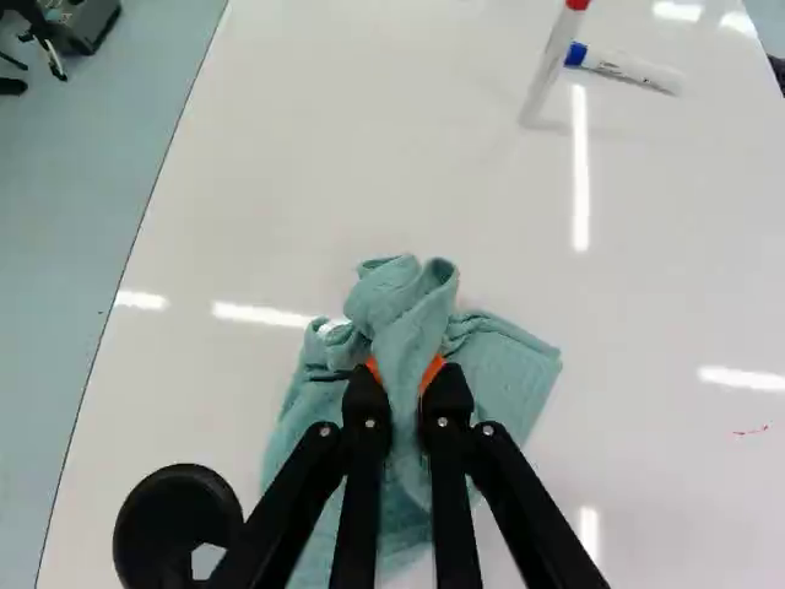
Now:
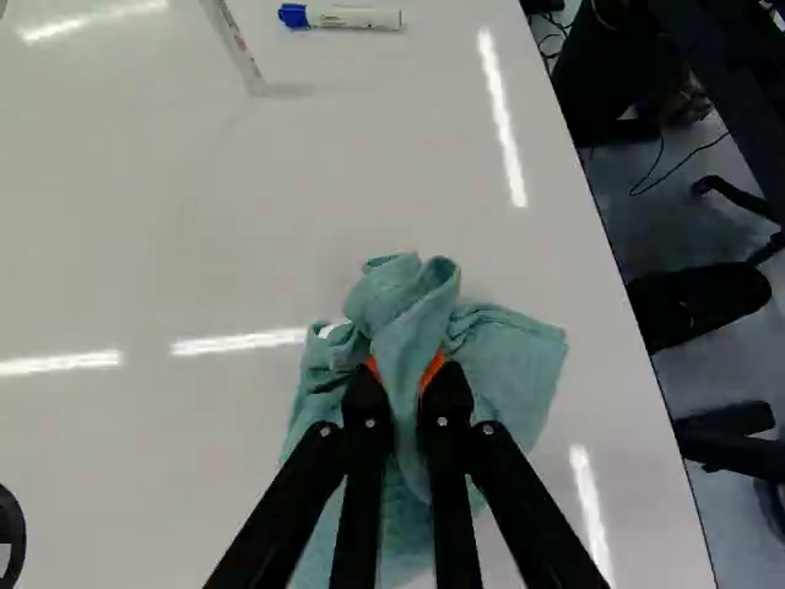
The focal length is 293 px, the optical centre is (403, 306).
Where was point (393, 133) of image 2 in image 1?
[666, 197]
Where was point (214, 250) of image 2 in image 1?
[478, 279]
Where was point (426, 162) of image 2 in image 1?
[700, 237]
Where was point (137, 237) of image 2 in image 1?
[399, 246]
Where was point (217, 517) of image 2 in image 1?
hidden
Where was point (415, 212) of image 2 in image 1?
[689, 288]
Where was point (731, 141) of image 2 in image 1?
out of view
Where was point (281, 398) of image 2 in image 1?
[543, 455]
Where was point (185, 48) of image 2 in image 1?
[450, 58]
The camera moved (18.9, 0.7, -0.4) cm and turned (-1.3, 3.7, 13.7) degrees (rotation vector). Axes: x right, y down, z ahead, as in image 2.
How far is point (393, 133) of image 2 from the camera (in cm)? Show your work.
Match in image 1: (666, 197)
Lens distortion: small
With the camera's turn undone = (666, 197) rotated by (1.3, -3.7, -13.7) degrees = (604, 140)
Disparity in x = 604 − 393 = 211 px
Pixels from centre = 604 − 403 = 201 px
Depth = (focal length × move right − pixels from centre × move ahead) ÷ disparity = (293 × 18.9 − 201 × (-0.4)) ÷ 211 = (5537.7 − (-80.4)) ÷ 211 = 5618.1 ÷ 211 = 26.6 cm
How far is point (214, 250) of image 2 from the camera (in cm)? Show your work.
Match in image 1: (478, 279)
Lens distortion: small
With the camera's turn undone = (478, 279) rotated by (1.3, -3.7, -13.7) degrees = (449, 258)
Disparity in x = 449 − 214 = 235 px
Pixels from centre = 449 − 403 = 46 px
Depth = (focal length × move right − pixels from centre × move ahead) ÷ disparity = (293 × 18.9 − 46 × (-0.4)) ÷ 235 = (5537.7 − (-18.4)) ÷ 235 = 5556.1 ÷ 235 = 23.6 cm
